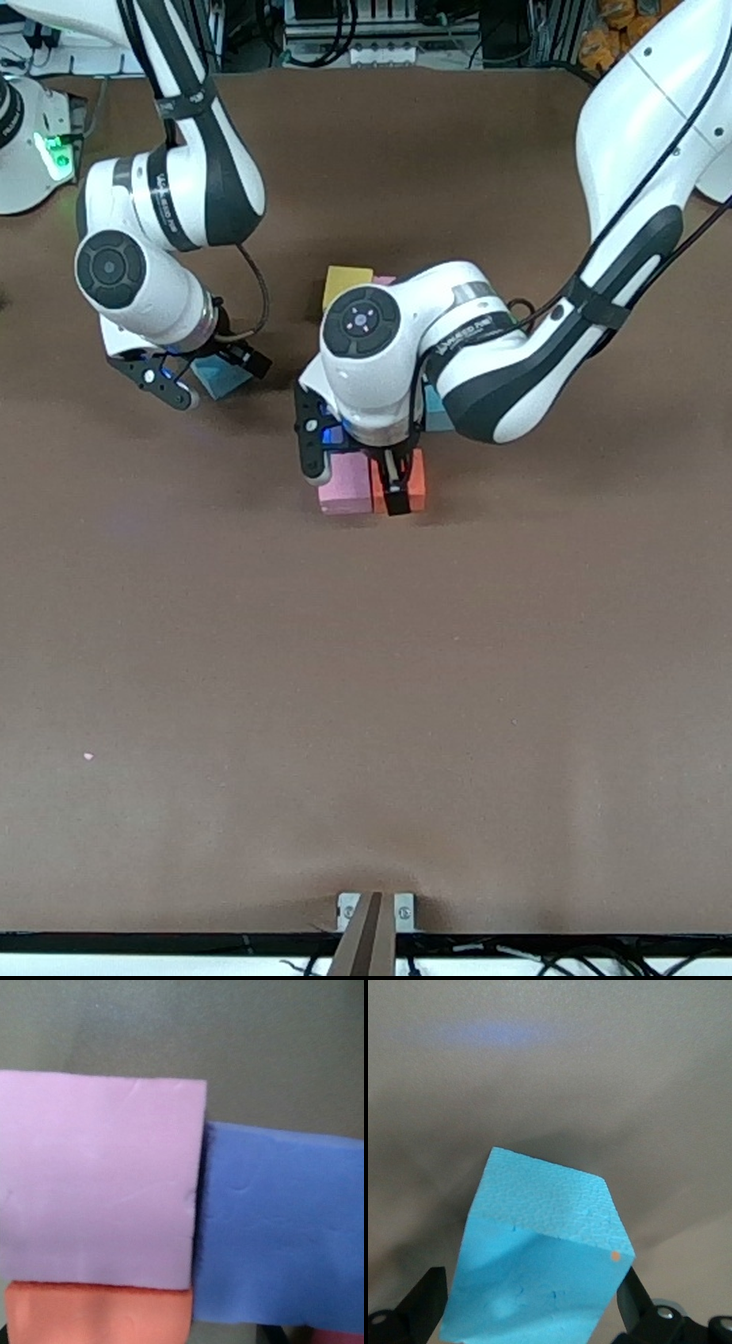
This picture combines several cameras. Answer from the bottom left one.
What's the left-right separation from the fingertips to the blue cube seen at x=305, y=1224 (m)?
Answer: 0.049 right
